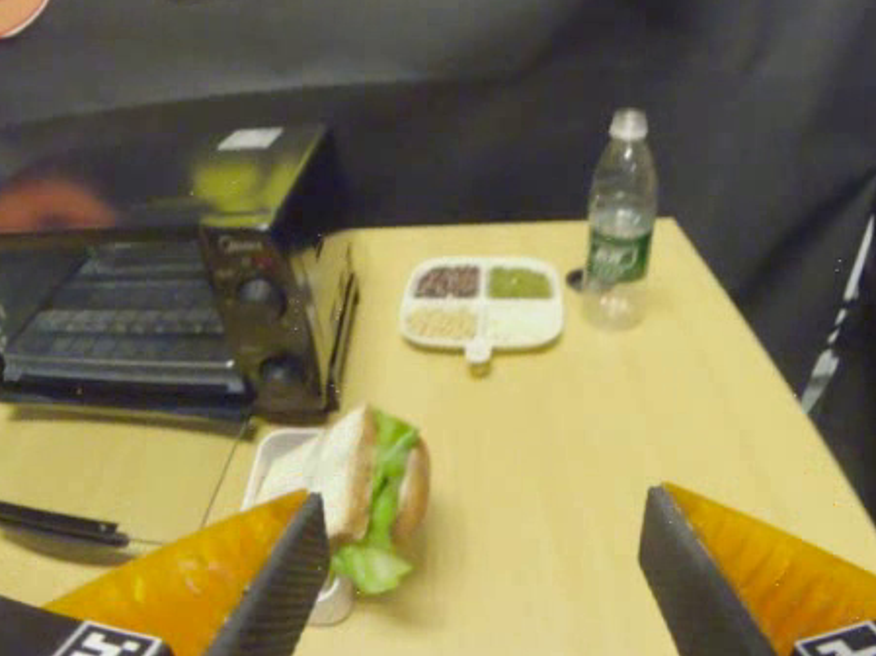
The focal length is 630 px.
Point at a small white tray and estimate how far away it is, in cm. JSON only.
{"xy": [514, 323], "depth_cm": 58.3}
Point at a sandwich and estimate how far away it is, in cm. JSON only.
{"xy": [358, 463], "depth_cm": 31.1}
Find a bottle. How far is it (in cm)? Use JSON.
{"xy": [627, 170], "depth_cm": 51.6}
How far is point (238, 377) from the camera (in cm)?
48.1
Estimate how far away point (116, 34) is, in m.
0.73
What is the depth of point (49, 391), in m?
0.46
